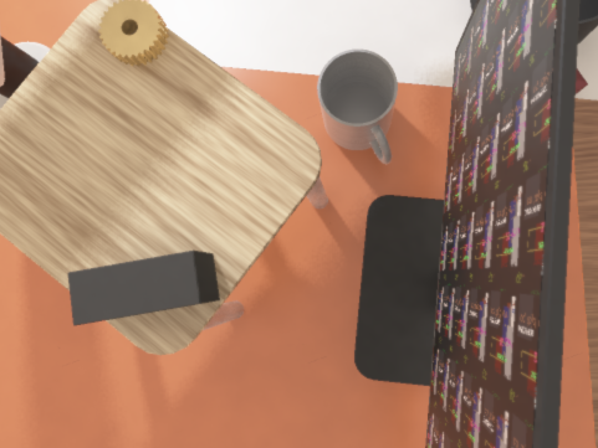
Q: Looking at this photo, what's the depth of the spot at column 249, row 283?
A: 662 mm
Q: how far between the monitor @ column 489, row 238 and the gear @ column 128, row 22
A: 319 mm
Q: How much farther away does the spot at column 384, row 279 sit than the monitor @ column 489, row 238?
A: 282 mm
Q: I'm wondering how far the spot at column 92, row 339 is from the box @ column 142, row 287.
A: 357 mm
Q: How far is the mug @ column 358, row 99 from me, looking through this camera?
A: 665 mm
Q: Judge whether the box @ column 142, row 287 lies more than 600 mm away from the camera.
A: No
